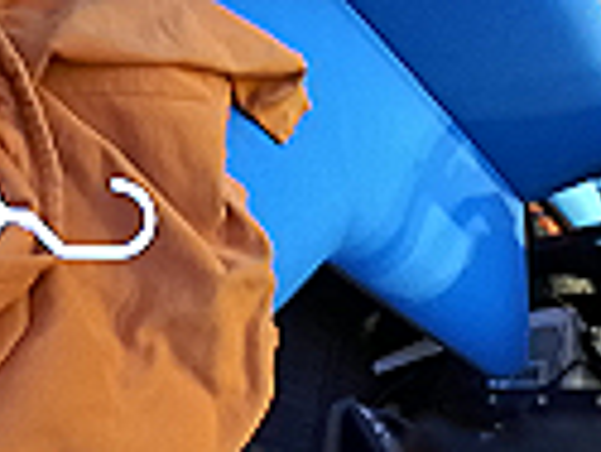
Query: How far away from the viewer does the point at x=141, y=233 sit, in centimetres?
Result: around 37.5 centimetres
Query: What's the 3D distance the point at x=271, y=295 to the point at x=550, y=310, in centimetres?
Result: around 109.7 centimetres
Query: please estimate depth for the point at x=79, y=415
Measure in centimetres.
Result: around 31.3 centimetres
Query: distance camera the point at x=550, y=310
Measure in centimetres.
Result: around 124.4 centimetres
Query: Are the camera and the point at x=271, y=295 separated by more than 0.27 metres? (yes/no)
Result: yes
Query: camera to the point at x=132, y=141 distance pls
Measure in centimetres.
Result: around 41.4 centimetres
